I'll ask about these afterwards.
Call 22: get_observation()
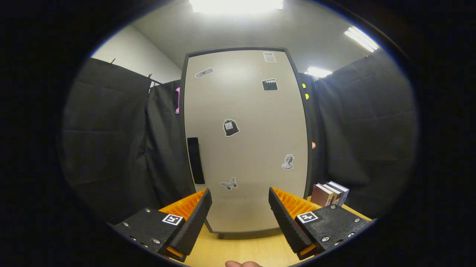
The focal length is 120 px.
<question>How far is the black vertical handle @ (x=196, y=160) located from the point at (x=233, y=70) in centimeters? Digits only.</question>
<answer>33.3</answer>
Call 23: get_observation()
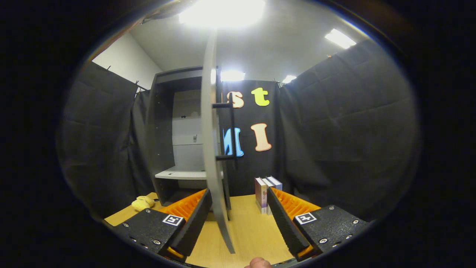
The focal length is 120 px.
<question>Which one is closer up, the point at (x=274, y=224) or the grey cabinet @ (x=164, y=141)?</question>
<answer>point at (x=274, y=224)</answer>
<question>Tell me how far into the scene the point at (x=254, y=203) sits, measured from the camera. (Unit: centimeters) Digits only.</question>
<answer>65.5</answer>
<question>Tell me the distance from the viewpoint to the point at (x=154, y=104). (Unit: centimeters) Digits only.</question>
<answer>45.5</answer>
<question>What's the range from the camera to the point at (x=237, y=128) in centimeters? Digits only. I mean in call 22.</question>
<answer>33.2</answer>
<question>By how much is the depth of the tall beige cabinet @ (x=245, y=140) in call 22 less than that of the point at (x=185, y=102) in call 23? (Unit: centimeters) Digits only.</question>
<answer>30.6</answer>
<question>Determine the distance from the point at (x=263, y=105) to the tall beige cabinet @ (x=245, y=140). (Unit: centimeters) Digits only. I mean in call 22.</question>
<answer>12.7</answer>
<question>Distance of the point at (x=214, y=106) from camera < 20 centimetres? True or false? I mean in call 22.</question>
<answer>false</answer>
